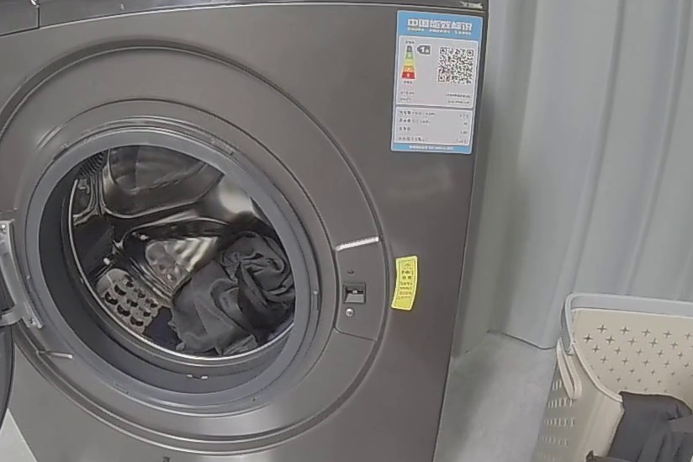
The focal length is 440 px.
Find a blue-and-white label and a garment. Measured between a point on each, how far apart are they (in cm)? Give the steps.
Blue-and-white label: at (440, 47), depth ~ 31.8 cm
Garment: at (642, 438), depth ~ 41.2 cm
Gap across the image ~ 44.2 cm
Depth gap = 41.2 - 31.8 = 9.4 cm
Straight-line distance = sqrt(gap across the image**2 + depth gap**2) = sqrt(44.2**2 + 9.4**2) = 45.2 cm
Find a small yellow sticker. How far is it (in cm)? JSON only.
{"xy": [406, 262], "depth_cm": 39.2}
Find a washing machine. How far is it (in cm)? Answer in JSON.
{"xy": [177, 227], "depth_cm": 70.6}
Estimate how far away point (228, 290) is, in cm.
56.3
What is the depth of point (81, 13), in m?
0.30
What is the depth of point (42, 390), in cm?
46.2
